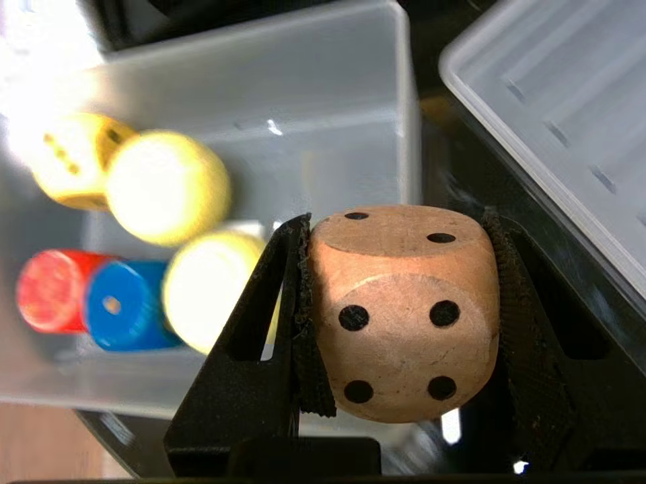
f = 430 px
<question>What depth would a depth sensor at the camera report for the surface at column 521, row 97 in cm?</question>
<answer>21.6 centimeters</answer>
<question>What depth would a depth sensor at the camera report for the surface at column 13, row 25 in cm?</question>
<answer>30.0 centimeters</answer>
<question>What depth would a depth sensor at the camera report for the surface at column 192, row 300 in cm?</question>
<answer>21.1 centimeters</answer>
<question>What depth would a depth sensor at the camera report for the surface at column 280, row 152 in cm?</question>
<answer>27.4 centimeters</answer>
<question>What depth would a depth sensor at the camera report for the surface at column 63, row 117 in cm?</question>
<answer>26.9 centimeters</answer>
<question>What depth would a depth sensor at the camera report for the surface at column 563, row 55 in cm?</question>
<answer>20.8 centimeters</answer>
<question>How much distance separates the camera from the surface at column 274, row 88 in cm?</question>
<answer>24.8 centimeters</answer>
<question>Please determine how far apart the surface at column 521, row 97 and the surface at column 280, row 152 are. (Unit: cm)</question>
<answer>14.3 centimeters</answer>
